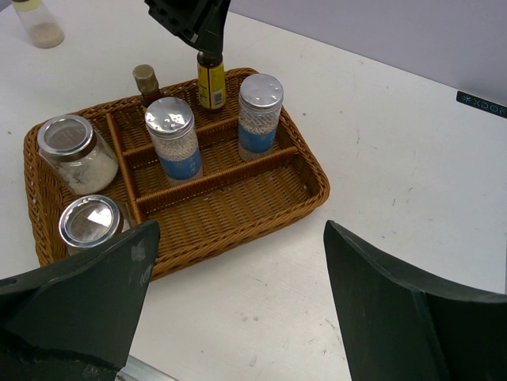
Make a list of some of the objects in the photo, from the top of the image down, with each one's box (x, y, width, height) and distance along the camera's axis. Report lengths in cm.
1. clear shaker with yellow lid: [11, 0, 54, 48], 60.6 cm
2. small brown bottle: [197, 52, 29, 58], 45.8 cm
3. small brown bottle: [133, 64, 31, 45], 40.3 cm
4. brown wicker basket: [24, 68, 306, 211], 49.4 cm
5. glass jar with silver lid: [238, 74, 46, 87], 39.8 cm
6. shaker with blue label: [145, 97, 58, 90], 37.1 cm
7. glass jar with silver lid: [37, 115, 82, 80], 40.1 cm
8. glass jar with silver lid: [59, 194, 77, 61], 36.2 cm

